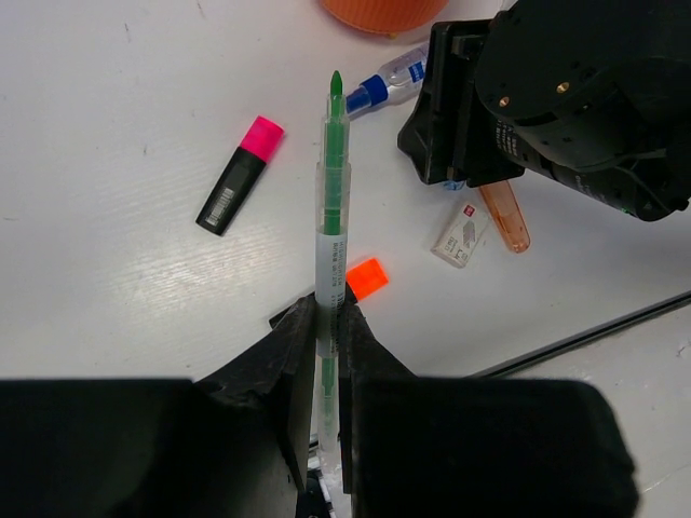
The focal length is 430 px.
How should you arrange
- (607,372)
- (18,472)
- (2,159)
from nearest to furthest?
(18,472), (2,159), (607,372)

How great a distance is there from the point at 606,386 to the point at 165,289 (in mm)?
409

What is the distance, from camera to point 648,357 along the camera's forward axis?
405mm

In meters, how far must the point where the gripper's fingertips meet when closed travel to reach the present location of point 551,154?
0.113

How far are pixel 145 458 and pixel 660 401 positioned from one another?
19.93 inches

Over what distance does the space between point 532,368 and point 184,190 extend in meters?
0.347

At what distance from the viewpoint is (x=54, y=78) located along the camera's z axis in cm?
34.4

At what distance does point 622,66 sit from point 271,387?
5.49 inches

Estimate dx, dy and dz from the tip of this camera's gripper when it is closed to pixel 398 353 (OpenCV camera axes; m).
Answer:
(0.053, 0.063, 0.224)

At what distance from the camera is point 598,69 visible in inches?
5.19

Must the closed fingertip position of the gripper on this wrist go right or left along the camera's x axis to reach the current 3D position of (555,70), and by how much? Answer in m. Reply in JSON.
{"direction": "right", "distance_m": 0.077}

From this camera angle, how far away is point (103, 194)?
34.4cm

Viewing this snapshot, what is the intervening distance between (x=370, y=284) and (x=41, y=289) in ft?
0.868

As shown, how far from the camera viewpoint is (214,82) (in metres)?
0.363

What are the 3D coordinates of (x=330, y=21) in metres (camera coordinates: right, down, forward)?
(-0.013, -0.219, 0.381)

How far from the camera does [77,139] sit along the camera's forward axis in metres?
0.344

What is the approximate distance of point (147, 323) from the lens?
13.54 inches

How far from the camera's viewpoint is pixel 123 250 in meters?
0.344

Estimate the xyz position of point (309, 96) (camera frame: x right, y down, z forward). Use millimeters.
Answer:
(-32, -147, 374)

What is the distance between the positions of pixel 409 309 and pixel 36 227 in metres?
0.315

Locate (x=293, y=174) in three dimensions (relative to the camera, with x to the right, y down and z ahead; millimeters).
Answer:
(-45, -77, 368)

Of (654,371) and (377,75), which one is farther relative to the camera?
(654,371)

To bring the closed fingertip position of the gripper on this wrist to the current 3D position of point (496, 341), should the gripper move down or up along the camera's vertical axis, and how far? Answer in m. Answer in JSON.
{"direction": "down", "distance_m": 0.055}

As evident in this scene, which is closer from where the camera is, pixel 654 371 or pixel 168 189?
pixel 168 189

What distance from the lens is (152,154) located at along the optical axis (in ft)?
1.154

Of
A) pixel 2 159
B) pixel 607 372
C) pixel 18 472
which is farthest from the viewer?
pixel 607 372

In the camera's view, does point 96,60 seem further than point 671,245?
No
